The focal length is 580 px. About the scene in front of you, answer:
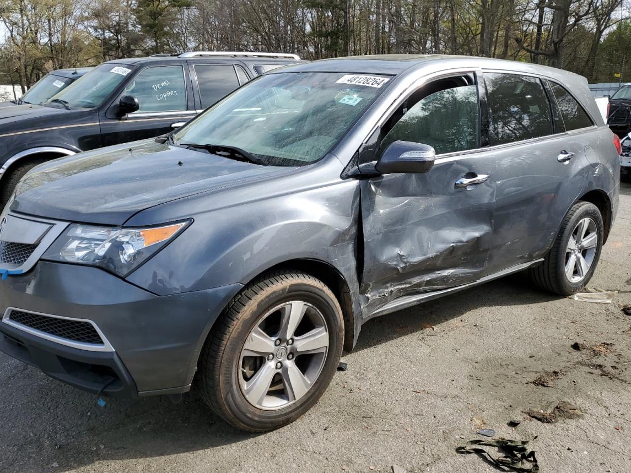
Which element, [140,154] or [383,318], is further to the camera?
[383,318]

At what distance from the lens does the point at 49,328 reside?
2552 millimetres

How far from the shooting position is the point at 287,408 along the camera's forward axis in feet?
9.62

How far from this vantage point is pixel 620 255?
6167 millimetres

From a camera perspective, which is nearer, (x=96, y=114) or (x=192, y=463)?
(x=192, y=463)

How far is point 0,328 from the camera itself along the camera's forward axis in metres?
2.71

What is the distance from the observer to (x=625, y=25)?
3566cm

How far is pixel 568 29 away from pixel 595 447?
31.1 m

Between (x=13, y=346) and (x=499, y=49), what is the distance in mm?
41842

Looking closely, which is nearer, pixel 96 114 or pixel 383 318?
pixel 383 318

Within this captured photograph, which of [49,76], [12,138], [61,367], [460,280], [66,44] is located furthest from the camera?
[66,44]

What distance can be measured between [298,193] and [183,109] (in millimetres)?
4812

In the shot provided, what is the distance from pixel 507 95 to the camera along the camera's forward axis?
13.5ft

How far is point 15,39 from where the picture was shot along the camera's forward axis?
37802 mm

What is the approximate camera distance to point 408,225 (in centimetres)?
336

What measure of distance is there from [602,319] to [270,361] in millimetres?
2932

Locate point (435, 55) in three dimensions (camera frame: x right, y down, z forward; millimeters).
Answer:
(839, -1267, 4084)

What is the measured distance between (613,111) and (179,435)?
14.5m

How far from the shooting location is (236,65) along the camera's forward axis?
24.7 feet

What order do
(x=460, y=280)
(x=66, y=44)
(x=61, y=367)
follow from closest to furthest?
(x=61, y=367) → (x=460, y=280) → (x=66, y=44)

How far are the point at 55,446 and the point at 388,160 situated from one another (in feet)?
7.11

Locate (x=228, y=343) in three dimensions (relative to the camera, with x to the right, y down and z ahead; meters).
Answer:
(-0.39, 0.48, 2.62)

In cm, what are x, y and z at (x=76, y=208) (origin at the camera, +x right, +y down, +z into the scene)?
(-108, -13, 263)
